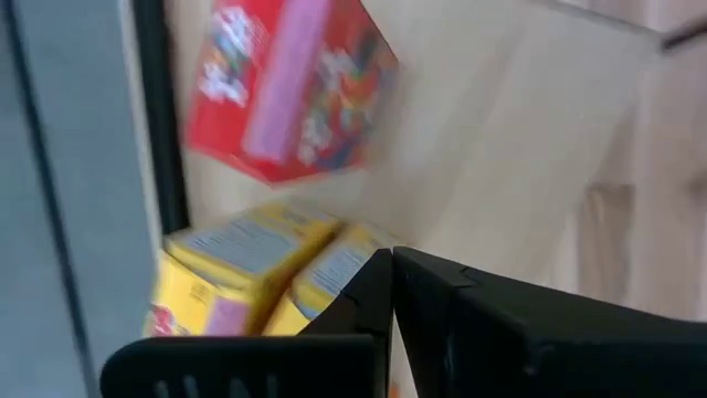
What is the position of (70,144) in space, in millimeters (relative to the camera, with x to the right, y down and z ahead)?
(-1058, -215, 1304)

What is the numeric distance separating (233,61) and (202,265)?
0.244ft

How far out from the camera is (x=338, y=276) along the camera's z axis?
0.495ft

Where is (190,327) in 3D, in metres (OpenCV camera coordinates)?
(-0.063, 0.047, 0.134)

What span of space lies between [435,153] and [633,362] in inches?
7.68

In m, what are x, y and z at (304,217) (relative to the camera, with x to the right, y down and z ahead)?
(-0.033, 0.009, 0.222)

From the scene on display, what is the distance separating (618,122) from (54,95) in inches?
66.38

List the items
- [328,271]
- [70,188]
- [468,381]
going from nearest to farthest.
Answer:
[468,381]
[328,271]
[70,188]

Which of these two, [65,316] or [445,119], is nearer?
[445,119]

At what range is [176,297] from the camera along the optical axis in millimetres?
134

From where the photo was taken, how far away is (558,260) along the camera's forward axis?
26.4 centimetres

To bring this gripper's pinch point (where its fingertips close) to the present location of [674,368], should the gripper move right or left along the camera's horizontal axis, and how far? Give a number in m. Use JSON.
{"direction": "right", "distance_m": 0.022}

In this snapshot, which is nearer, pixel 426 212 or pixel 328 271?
pixel 328 271

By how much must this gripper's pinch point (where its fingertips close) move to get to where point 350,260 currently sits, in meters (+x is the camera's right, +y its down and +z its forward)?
(-0.013, 0.009, 0.062)

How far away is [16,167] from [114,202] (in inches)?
19.06

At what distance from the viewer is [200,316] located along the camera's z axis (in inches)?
5.21

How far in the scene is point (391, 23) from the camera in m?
0.219

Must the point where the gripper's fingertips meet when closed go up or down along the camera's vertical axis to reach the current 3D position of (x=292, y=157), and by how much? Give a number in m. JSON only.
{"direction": "up", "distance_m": 0.035}

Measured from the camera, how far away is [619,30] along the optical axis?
191mm

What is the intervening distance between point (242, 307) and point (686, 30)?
0.993 ft

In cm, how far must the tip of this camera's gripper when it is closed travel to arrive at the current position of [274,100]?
6.3

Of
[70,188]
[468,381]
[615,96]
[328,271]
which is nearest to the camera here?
[468,381]

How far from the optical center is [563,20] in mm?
197

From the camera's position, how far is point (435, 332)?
62 mm

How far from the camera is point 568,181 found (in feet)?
0.679

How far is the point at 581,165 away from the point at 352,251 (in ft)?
0.462
